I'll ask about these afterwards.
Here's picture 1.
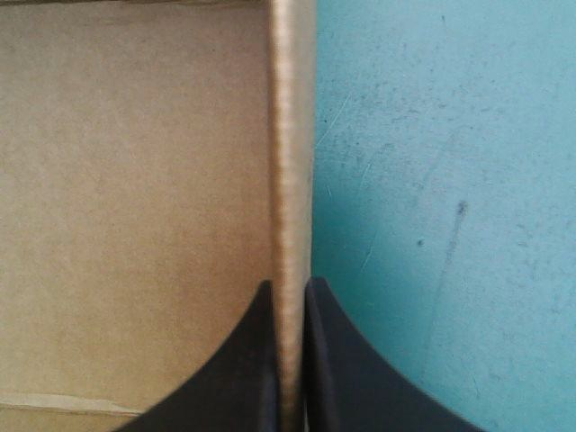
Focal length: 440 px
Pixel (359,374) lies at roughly 3.0 inches from the camera.
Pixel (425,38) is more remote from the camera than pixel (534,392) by 2.0 inches.
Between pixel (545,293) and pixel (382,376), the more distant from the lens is pixel (545,293).
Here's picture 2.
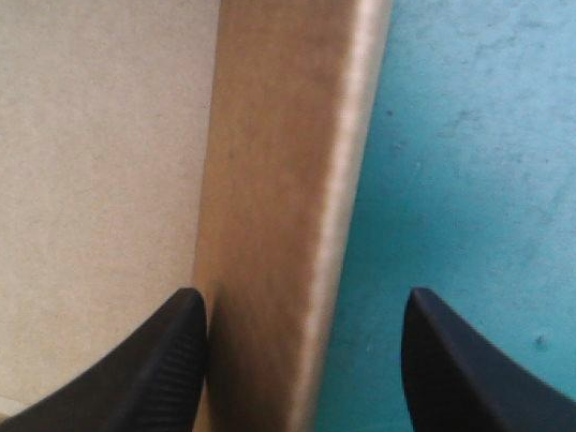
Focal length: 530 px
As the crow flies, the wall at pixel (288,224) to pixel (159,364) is 1.2 inches.
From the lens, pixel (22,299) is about 7.8 inches away.
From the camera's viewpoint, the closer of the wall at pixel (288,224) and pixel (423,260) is the wall at pixel (288,224).
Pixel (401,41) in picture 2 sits 6.2 inches from the camera.
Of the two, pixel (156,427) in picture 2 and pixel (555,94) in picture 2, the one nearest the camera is pixel (156,427) in picture 2.
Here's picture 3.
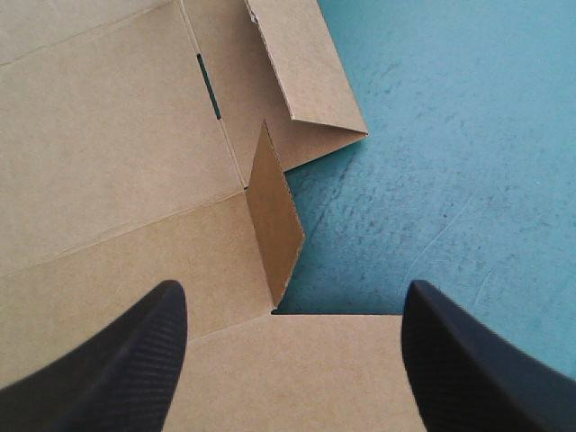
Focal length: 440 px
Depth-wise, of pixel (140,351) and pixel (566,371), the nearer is pixel (140,351).
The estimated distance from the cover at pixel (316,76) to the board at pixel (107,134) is 7.4 inches.
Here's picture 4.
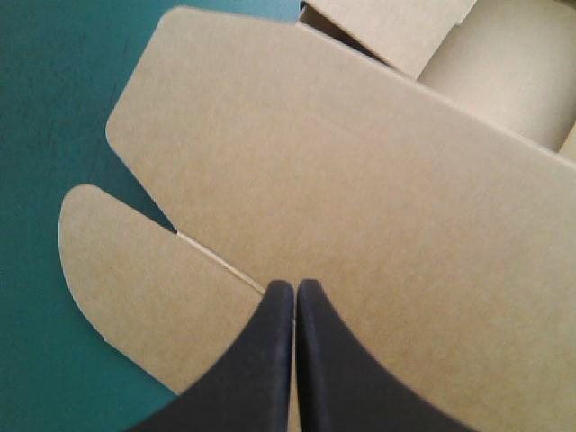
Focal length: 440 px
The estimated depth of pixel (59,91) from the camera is 16.9 inches.
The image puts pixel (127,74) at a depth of 16.9 inches.
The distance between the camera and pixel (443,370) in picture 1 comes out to 11.9 inches.
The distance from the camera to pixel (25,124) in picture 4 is 16.5 inches.
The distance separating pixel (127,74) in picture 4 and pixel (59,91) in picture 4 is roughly 2.6 inches.
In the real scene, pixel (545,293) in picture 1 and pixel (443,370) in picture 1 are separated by 3.3 inches, point to point.
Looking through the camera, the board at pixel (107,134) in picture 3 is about 14.4 inches away.
